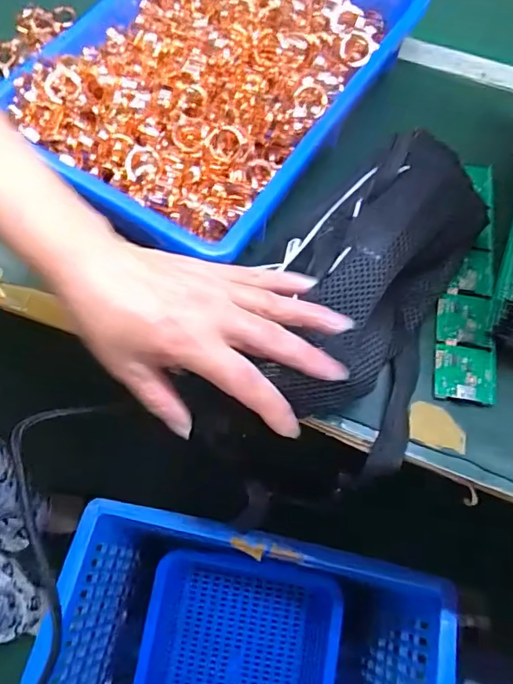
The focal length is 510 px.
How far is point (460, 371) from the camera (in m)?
0.388
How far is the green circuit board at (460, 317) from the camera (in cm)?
40.9
